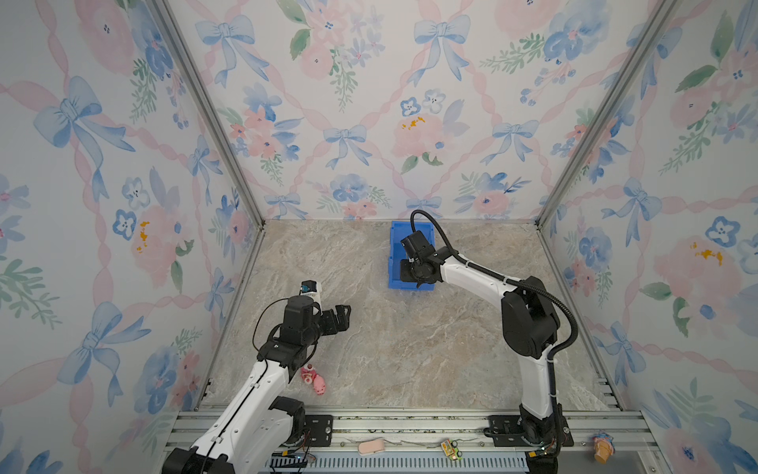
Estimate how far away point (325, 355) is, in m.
0.881
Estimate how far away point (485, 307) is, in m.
0.979
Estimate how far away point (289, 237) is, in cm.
117.3
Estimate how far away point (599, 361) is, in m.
0.920
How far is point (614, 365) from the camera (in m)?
0.877
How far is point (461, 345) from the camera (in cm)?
90.2
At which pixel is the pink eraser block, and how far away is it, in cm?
(368, 446), 71.4 cm
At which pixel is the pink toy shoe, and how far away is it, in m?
(308, 373), 0.806 m
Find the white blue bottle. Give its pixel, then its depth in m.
(310, 288), 0.743 m
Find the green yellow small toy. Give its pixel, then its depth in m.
(450, 448), 0.711 m
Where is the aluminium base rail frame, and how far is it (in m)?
(368, 441), 0.736 m
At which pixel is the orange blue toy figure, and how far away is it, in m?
(604, 444), 0.711 m
